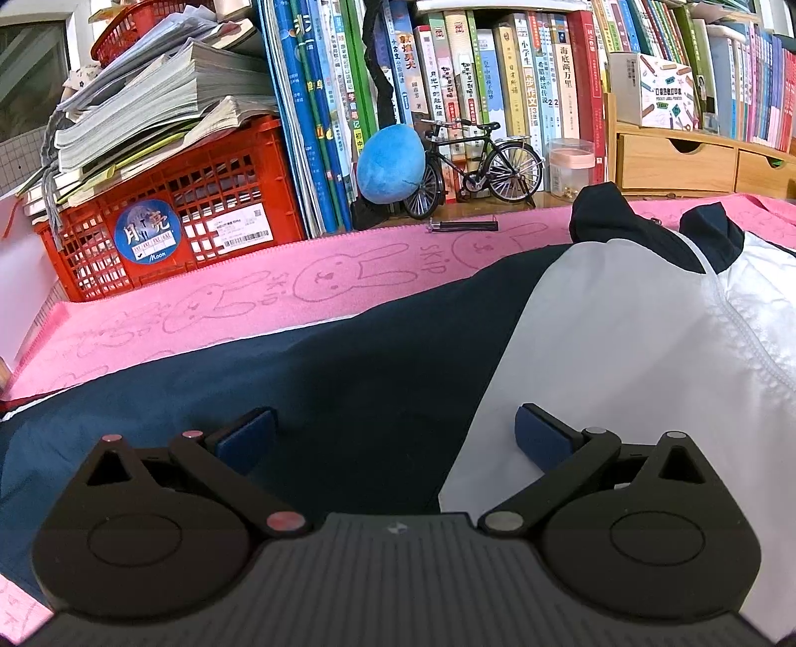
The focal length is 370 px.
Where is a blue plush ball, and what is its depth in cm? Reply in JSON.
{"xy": [391, 164], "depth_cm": 30.7}
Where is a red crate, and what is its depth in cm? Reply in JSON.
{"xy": [164, 219], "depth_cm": 33.1}
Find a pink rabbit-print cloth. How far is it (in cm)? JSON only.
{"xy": [299, 279], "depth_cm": 29.3}
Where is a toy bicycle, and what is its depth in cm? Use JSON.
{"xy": [478, 164], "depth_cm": 36.0}
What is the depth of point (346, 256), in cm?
31.3
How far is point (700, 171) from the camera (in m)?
0.333
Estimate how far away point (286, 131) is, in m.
0.305
